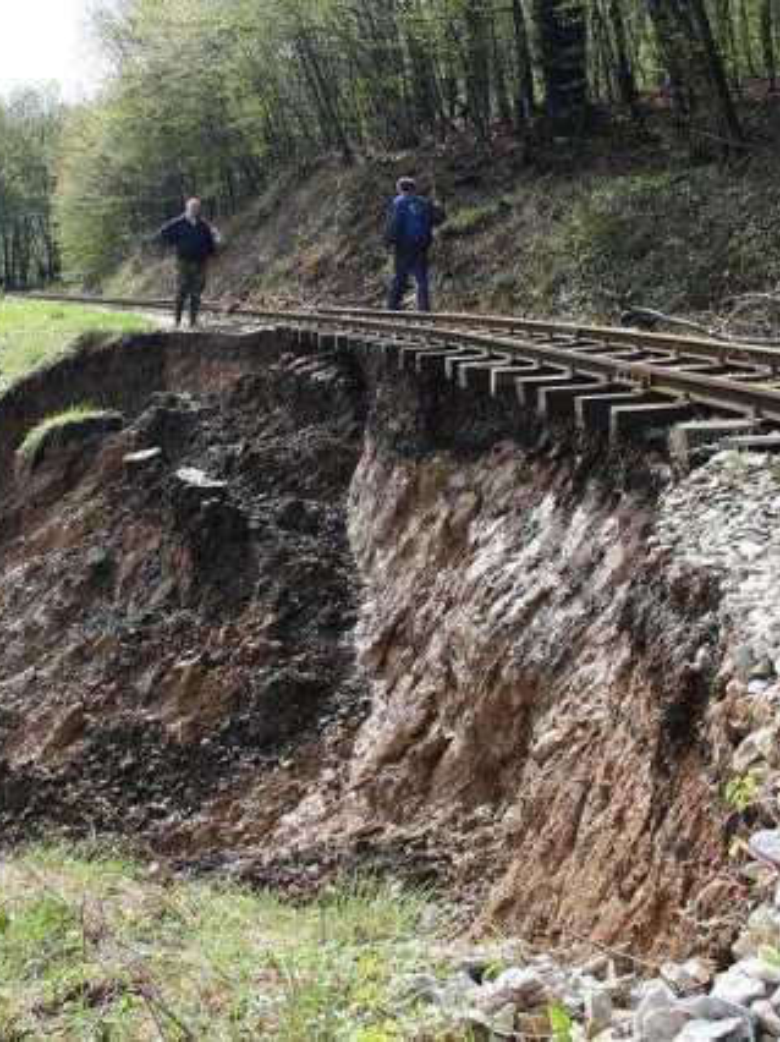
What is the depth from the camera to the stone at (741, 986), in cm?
300.6
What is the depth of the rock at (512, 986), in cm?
357.8
